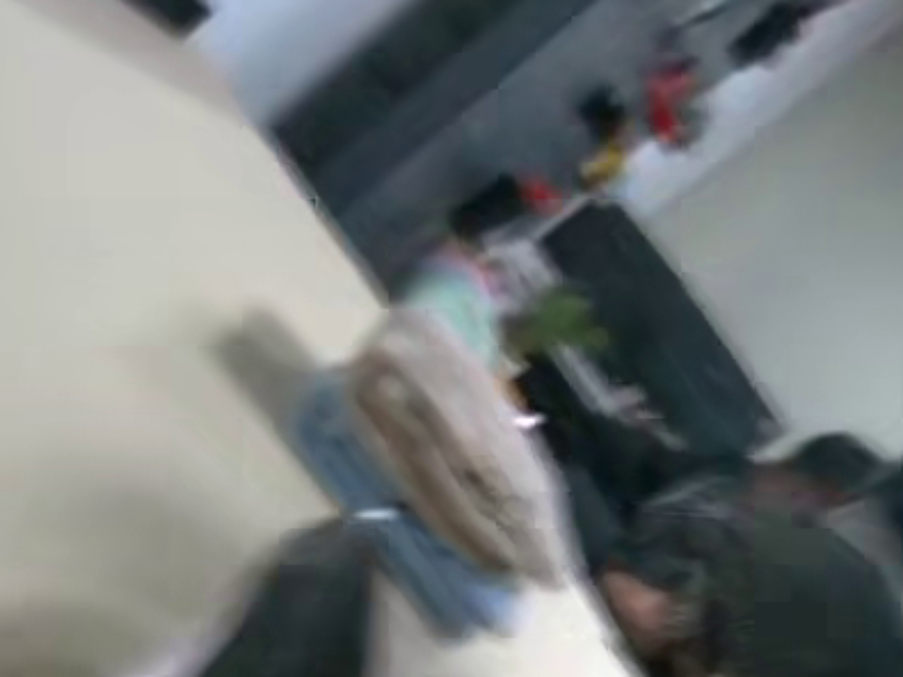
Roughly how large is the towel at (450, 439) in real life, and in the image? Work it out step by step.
True size ~ 16.5 cm
Edge pixels: (375, 337), (556, 584)
Size in pixels = sqrt((556 - 375)**2 + (584 - 337)**2) = 306 px
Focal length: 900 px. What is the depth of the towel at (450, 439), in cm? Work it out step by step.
Distance from the camera = focal length * true size / size in pixels = 900 * 16.5 / 306 = 48.5 cm
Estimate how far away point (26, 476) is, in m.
0.269
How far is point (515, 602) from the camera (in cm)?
49.2
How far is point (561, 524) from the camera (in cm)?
52.0
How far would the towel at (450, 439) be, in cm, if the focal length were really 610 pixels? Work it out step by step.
Distance from the camera = focal length * true size / size in pixels = 610 * 16.5 / 306 = 32.9 cm
